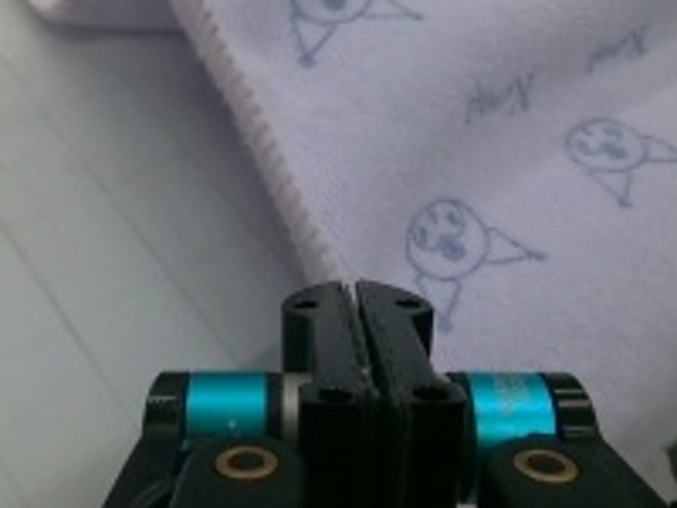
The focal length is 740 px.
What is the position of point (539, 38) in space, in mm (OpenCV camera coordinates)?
(46, -50, 178)

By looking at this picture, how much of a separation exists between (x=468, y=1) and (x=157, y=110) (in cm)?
7.6

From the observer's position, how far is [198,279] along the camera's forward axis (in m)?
0.13

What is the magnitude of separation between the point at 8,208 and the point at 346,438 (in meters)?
0.09

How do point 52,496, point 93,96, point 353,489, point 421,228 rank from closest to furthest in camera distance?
point 353,489 → point 52,496 → point 421,228 → point 93,96

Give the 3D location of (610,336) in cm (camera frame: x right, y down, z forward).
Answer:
(4.5, 1.4, 12.6)

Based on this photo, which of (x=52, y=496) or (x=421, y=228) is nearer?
(x=52, y=496)

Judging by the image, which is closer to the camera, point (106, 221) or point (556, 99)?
point (106, 221)

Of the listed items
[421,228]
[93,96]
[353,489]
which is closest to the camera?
[353,489]

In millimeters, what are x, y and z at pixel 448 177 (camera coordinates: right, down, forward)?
(21, -14, 143)

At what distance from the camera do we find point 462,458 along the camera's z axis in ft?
0.26

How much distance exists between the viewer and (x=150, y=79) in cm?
16.2

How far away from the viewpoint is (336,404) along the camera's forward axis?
0.252ft

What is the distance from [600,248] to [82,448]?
0.10 metres

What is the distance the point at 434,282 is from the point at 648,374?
1.49 inches

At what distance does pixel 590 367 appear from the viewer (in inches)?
4.74

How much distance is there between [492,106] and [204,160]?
0.06 metres

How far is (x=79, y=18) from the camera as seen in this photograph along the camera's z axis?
0.541 ft

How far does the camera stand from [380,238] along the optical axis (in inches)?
4.91

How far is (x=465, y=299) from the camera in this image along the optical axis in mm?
124

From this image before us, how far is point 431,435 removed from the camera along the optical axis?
76mm

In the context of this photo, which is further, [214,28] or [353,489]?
[214,28]

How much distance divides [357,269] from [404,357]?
0.04m
